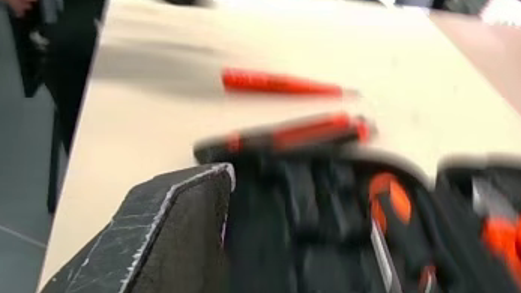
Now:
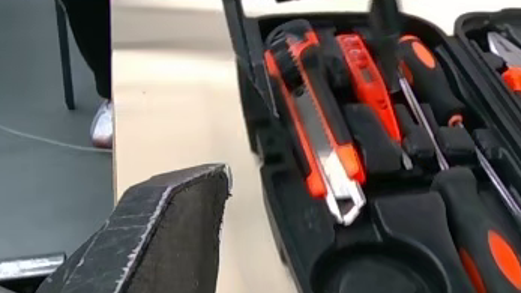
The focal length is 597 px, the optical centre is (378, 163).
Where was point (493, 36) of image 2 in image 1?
[477, 181]
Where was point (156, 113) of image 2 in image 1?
hidden
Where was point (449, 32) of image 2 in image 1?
[431, 173]
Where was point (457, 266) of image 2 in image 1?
out of view
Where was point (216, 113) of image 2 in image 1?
hidden
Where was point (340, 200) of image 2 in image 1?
out of view
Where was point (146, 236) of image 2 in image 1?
on the gripper
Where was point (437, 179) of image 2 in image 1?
out of view
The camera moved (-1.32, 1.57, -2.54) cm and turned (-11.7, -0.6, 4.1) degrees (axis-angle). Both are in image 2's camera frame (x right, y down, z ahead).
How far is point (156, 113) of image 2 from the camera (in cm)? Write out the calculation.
Same point in image 1: hidden, so can't triangulate
Estimated depth: about 32.6 cm
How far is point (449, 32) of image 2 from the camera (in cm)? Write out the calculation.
Same point in image 1: (431, 173)
Lens distortion: small
With the camera's turn undone = (431, 173) rotated by (11.7, 0.6, -4.1) degrees = (435, 46)
Parallax in x = 435 - 449 = -14 px
Pixels from centre = 435 - 378 = 57 px
Depth = (focal length * move right - pixels from centre * move ahead) / parallax = (597 * (-1.32) - 57 * (-2.54)) / (-14) = (-788.04 - (-144.78)) / (-14) = -643.26 / (-14) = 45.9 cm
